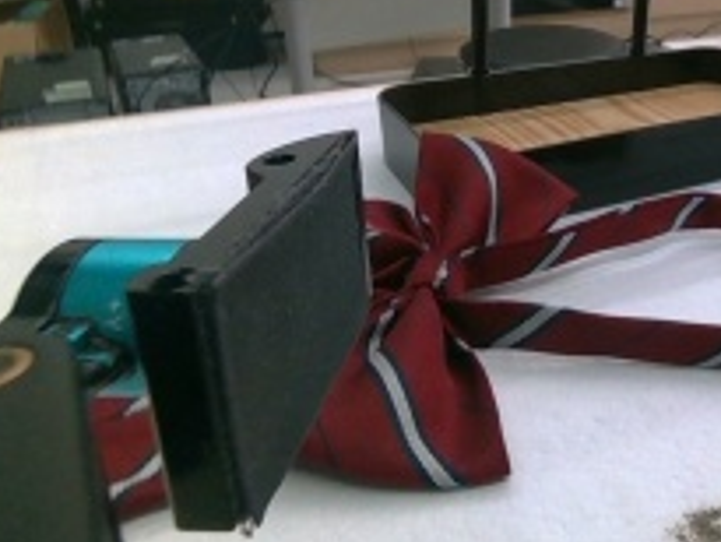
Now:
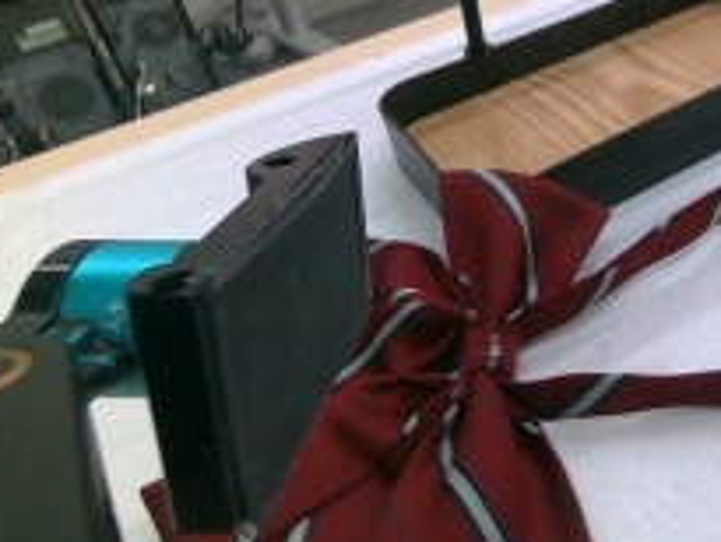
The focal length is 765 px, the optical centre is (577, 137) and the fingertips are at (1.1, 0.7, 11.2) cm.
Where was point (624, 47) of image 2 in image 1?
[616, 101]
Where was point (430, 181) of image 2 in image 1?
[413, 158]
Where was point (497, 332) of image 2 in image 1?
[447, 259]
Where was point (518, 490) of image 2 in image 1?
[439, 387]
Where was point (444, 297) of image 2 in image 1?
[403, 232]
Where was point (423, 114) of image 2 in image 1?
[418, 120]
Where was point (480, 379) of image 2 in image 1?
[422, 294]
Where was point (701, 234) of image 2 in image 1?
[662, 232]
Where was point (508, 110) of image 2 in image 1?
[498, 129]
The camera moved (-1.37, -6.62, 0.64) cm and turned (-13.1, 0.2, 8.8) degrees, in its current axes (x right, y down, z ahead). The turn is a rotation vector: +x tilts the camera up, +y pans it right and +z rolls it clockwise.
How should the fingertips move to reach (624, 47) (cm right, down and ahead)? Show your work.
In image 1: (616, 101)
Lens distortion: small
Corrected for the turn = (616, 101) rotated by (13.1, -0.2, -8.8) degrees = (595, -84)
Disparity in y = -84 - 47 = -131 px
Pixels from centre = -84 - 137 = -221 px
Depth = (focal length × move down - pixels from centre × move ahead) / disparity = (765 × (-6.62) - (-221) × 0.64) / (-131) = (-5064.3 - (-141.44)) / (-131) = -4922.86 / (-131) = 37.6 cm
Right of the camera = (x - centre x) × depth / focal length = (624 - 577) × 37.6 / 765 = 2.3 cm
Down from the camera = (y - centre y) × depth / focal length = (47 - 137) × 37.6 / 765 = -4.4 cm
From the fingertips = (right, down, depth) - fingertips = (2.3, -4.4, 37.6) - (1.1, 0.7, 11.2) = (1.2, -5.1, 26.4) cm
Would closing now pinch that exact spot? no
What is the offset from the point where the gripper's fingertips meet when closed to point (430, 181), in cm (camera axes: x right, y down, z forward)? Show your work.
In image 1: (413, 158)
Lens distortion: small
Corrected for the turn = (413, 158) rotated by (13.1, -0.2, -8.8) degrees = (399, 7)
Disparity in y = 7 - 181 = -174 px
Pixels from centre = 7 - 137 = -130 px
Depth = (focal length × move down - pixels from centre × move ahead) / disparity = (765 × (-6.62) - (-130) × 0.64) / (-174) = (-5064.3 - (-83.2)) / (-174) = -4981.1 / (-174) = 28.6 cm
Right of the camera = (x - centre x) × depth / focal length = (430 - 577) × 28.6 / 765 = -5.5 cm
Down from the camera = (y - centre y) × depth / focal length = (181 - 137) × 28.6 / 765 = 1.6 cm
From the fingertips = (right, down, depth) - fingertips = (-5.5, 1.6, 28.6) - (1.1, 0.7, 11.2) = (-6.6, 0.9, 17.4) cm
Would closing now pinch that exact spot? no
